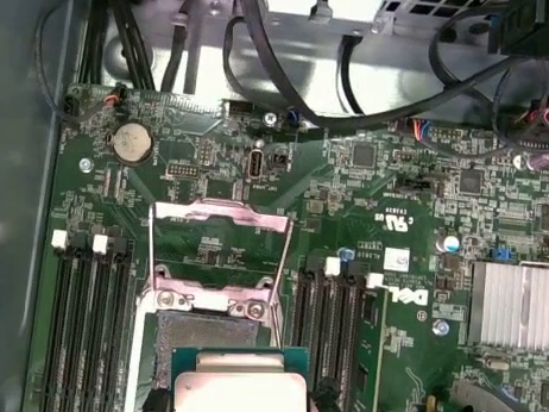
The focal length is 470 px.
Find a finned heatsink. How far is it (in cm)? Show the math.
Pixel: (519, 303)
Edge pixels: (517, 348), (523, 266)
Apparent size = √((523 − 517)² + (348 − 266)²) = 82 px
True size ≈ 4.1 cm
Distance = focal length × true size / apparent size = 470 × 4.1 / 82 = 23.5 cm
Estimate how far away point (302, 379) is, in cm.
15.0
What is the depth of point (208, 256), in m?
0.247
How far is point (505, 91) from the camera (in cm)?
26.3
